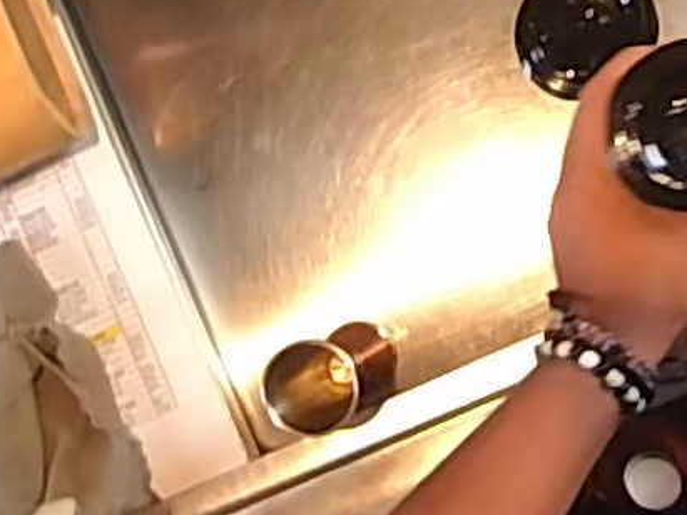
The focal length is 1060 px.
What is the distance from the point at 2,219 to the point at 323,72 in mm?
205

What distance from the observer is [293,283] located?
2.057ft

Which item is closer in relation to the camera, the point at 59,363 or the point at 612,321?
the point at 612,321

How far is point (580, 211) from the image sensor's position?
497 millimetres

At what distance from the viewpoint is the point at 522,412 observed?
47.7 cm

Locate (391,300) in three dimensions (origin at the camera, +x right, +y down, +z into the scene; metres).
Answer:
(0.048, 0.042, 1.034)

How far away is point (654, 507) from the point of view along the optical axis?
0.583m

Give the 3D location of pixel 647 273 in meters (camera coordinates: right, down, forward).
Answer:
(0.139, 0.007, 0.477)

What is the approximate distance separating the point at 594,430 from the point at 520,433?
0.034 meters

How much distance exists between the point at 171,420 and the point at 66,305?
90 mm

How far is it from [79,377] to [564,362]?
0.275 metres

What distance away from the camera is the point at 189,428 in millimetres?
604

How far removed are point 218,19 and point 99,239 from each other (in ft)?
0.487

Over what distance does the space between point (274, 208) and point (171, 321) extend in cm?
8.9

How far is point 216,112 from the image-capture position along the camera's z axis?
0.631m

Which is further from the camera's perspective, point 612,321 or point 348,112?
point 348,112

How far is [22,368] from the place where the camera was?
1.986 feet

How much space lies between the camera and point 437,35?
2.004ft

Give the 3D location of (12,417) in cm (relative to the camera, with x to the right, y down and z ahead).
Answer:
(-18.7, 9.1, 60.7)

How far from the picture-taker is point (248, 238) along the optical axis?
2.063 feet

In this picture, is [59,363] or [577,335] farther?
[59,363]
